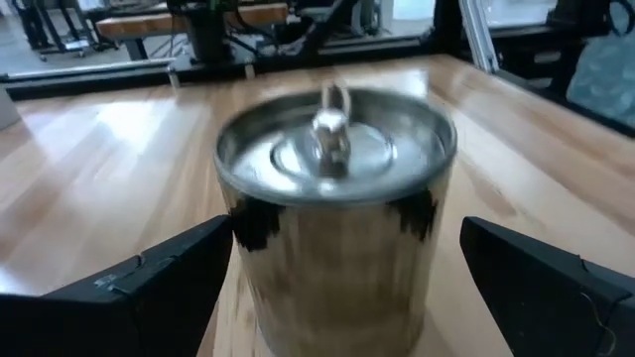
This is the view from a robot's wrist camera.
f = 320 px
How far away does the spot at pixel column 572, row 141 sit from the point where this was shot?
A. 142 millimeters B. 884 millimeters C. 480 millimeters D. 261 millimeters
D.

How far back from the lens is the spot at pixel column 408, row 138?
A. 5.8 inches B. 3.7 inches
B.

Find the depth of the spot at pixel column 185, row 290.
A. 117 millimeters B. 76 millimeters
B.

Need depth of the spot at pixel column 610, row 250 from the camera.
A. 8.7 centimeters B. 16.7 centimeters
B.

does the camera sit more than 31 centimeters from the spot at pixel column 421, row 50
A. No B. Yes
B.

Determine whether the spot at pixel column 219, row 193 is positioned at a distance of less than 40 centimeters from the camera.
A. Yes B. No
A.

